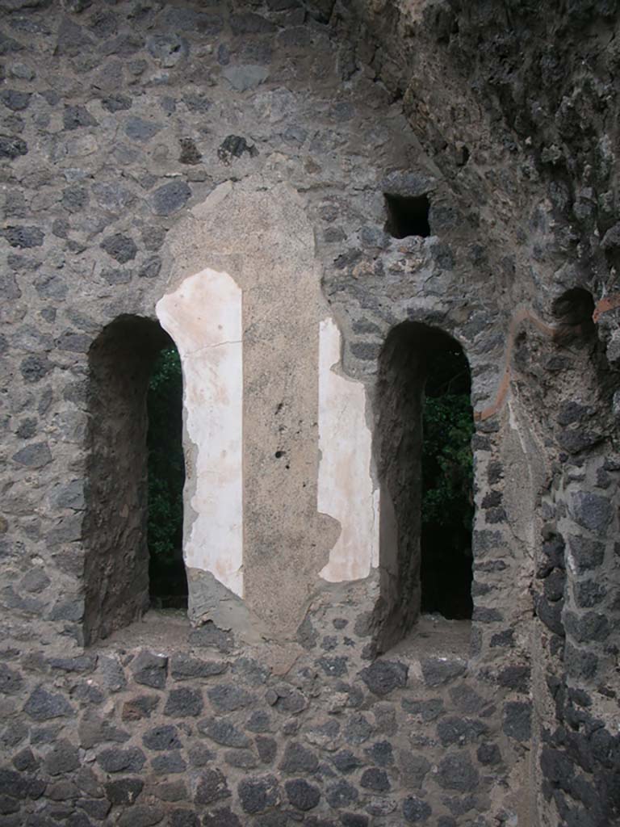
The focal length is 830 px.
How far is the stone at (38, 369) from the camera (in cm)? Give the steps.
Edge pixels: (20, 367), (52, 367)
True size: about 14.3 cm
Size in pixels = 52 - 20 = 32 px
Distance = focal length * true size / size in pixels = 830 * 14.3 / 32 = 370.9 cm
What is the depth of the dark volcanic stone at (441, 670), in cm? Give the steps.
Edge pixels: (421, 671), (466, 666)
True size: about 19.0 cm
Size in pixels = sqrt((466 - 421)^2 + (671 - 666)^2) = 45 px
Distance = focal length * true size / size in pixels = 830 * 19.0 / 45 = 350.4 cm
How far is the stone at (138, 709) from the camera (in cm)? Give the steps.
Edge pixels: (122, 707), (157, 707)
True size: about 14.3 cm
Size in pixels = 157 - 122 = 35 px
Distance = focal length * true size / size in pixels = 830 * 14.3 / 35 = 339.1 cm
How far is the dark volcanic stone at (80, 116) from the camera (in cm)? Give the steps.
Edge pixels: (63, 120), (95, 120)
True size: about 16.3 cm
Size in pixels = 95 - 63 = 32 px
Distance = focal length * true size / size in pixels = 830 * 16.3 / 32 = 422.8 cm
